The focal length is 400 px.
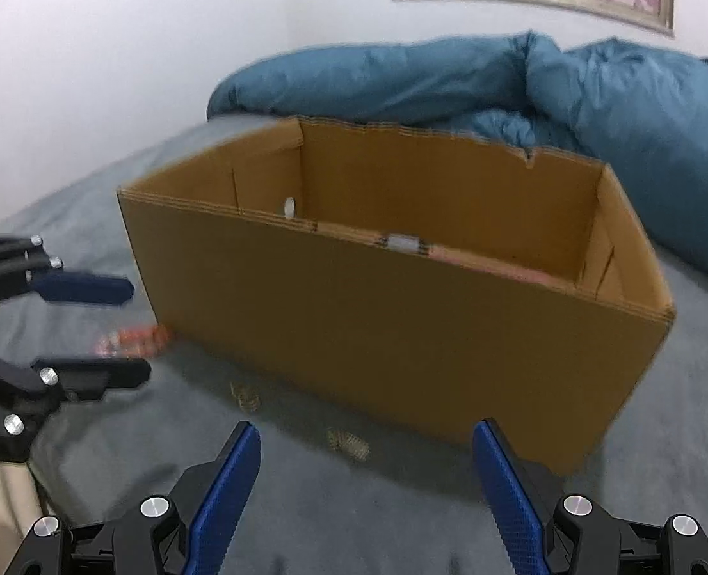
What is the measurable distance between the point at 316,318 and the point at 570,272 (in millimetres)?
255

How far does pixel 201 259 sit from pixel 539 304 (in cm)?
16.5

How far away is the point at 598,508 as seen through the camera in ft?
0.209

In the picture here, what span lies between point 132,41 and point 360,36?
46.61 inches

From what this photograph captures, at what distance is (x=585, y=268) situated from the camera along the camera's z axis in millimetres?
290

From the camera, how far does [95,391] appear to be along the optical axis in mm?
132

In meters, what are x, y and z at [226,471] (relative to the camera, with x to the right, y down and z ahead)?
(-0.032, 0.045, 0.087)

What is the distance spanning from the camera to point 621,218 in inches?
7.60

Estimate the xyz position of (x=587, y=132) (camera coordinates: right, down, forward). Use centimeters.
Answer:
(29.8, -21.2, 42.0)

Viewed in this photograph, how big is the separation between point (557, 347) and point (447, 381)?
54mm

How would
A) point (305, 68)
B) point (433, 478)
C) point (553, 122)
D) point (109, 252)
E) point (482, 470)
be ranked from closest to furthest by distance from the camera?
1. point (482, 470)
2. point (433, 478)
3. point (109, 252)
4. point (553, 122)
5. point (305, 68)

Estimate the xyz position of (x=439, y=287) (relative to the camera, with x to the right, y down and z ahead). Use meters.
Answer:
(0.031, 0.000, 0.141)

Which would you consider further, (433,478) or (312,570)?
(433,478)

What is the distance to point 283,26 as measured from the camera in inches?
77.10

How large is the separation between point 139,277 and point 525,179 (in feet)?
1.177

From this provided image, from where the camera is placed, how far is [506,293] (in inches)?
5.09

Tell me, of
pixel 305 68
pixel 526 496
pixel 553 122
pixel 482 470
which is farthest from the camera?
pixel 305 68

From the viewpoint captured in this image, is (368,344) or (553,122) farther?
(553,122)

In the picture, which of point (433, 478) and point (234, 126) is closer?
point (433, 478)

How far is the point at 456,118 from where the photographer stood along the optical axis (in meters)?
0.690

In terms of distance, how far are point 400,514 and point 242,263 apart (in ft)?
0.462

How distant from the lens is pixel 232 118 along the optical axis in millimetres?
957

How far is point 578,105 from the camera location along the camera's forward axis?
0.421 meters
